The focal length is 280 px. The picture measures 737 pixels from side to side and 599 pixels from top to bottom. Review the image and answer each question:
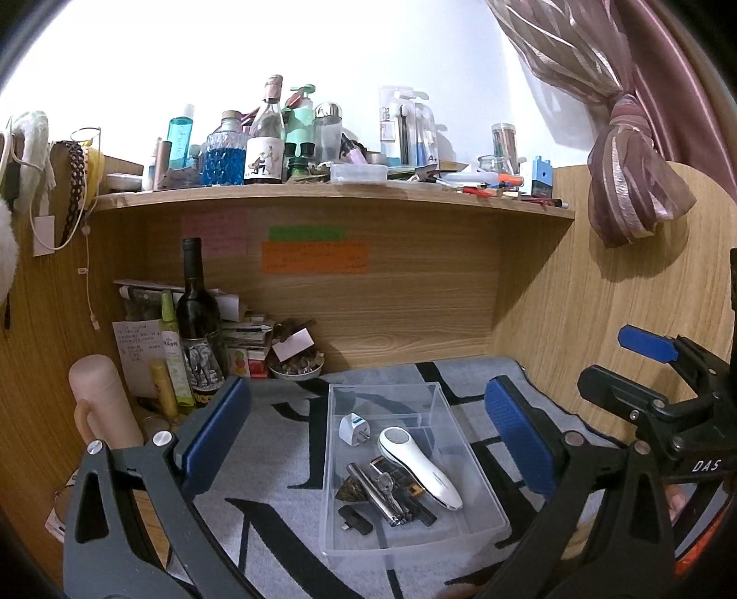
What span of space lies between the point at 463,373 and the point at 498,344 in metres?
0.145

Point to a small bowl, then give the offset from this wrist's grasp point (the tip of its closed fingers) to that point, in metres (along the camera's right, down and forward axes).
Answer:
(294,367), offset (-0.132, 0.088, 0.359)

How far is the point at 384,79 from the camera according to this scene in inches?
18.70

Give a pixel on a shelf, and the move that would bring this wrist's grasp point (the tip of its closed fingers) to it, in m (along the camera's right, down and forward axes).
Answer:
(332, 193), offset (-0.040, -0.155, 0.176)

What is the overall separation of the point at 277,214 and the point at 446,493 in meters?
0.520

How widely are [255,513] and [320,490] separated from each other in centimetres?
8.6

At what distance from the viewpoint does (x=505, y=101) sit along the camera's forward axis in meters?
0.528

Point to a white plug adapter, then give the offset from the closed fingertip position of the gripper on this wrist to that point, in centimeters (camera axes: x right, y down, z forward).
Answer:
[352,428], offset (-2.0, 13.9, 22.4)

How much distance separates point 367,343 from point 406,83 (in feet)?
1.916

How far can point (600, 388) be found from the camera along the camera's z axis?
0.099m

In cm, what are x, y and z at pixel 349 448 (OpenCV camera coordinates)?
(-2.5, 21.0, 36.0)

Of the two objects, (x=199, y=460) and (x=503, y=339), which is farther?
(x=503, y=339)

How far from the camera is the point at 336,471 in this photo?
0.317m

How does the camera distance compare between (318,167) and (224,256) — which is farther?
(224,256)

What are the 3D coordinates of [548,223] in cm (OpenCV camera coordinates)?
(34.5, -14.3, 44.8)

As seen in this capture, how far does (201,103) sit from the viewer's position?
1.358 feet

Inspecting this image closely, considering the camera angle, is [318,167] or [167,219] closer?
[318,167]

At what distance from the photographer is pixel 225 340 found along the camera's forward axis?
0.418 metres

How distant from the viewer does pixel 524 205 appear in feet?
1.177

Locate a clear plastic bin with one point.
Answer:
(483, 502)

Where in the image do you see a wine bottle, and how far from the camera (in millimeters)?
(195, 323), 338 millimeters

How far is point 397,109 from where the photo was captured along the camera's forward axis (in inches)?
17.36

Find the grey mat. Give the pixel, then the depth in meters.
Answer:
(285, 497), 0.264 meters
